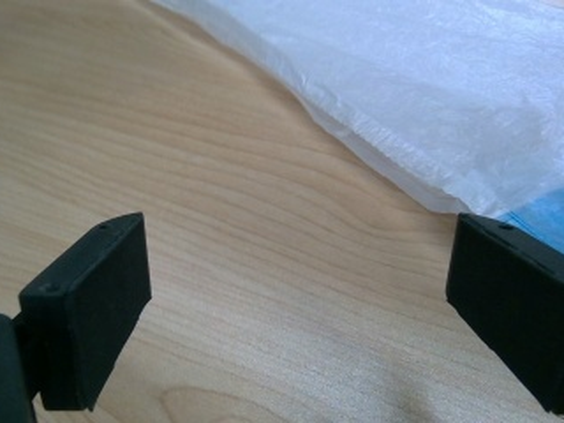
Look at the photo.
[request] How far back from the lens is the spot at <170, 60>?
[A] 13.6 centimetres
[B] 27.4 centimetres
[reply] [B]
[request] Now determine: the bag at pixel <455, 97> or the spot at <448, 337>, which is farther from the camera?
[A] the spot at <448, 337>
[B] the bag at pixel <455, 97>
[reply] [B]
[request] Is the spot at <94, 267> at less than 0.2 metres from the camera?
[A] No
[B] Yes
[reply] [B]
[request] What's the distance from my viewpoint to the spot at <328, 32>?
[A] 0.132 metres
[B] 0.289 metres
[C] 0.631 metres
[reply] [B]
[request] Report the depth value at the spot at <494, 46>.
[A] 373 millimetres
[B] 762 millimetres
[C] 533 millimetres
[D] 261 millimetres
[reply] [D]
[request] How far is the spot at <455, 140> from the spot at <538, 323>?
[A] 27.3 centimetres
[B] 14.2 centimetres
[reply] [B]
